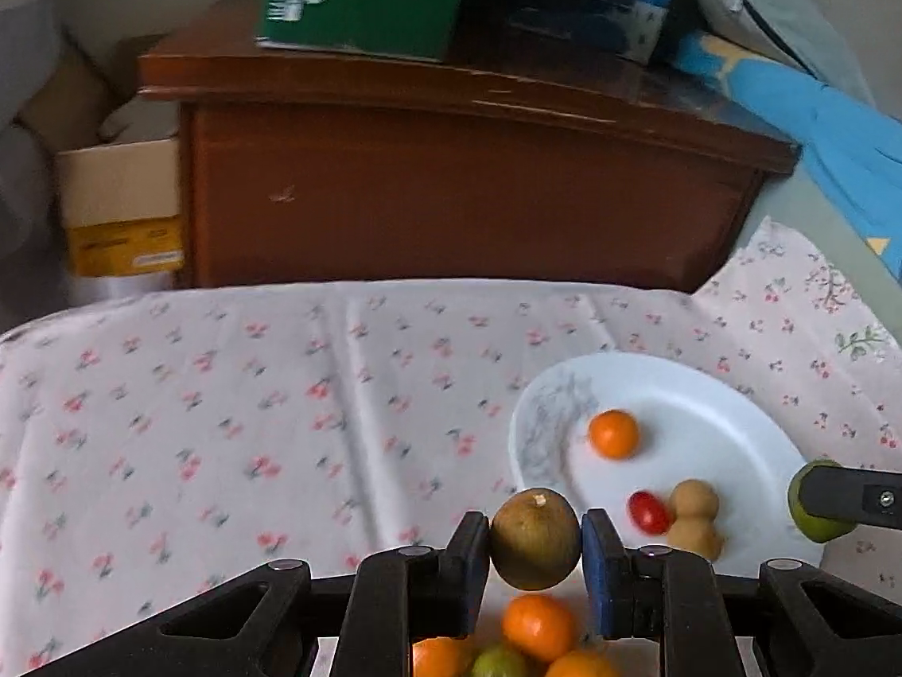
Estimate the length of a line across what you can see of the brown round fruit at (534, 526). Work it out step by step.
Real size ≈ 2.6 cm
Edge pixels: (534, 488), (534, 590)
Size in the image = 590 - 488 = 102 px
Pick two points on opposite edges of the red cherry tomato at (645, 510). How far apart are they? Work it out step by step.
Real size ≈ 2.7 cm
Edge pixels: (631, 495), (666, 531)
Size in the image = sqrt((666 - 631)^2 + (531 - 495)^2) = 50 px
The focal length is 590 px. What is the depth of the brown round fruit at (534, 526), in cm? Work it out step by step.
Distance from the camera = focal length * real size / size in the image = 590 * 2.6 / 102 = 15.0 cm
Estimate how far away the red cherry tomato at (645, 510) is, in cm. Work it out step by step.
Distance from the camera = focal length * real size / size in the image = 590 * 2.7 / 50 = 31.9 cm
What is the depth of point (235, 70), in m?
0.271
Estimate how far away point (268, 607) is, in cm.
7.8
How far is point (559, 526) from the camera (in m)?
0.144
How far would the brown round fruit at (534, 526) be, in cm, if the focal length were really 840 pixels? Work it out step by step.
Distance from the camera = focal length * real size / size in the image = 840 * 2.6 / 102 = 21.4 cm
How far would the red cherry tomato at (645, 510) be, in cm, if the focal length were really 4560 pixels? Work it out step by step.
Distance from the camera = focal length * real size / size in the image = 4560 * 2.7 / 50 = 246.2 cm
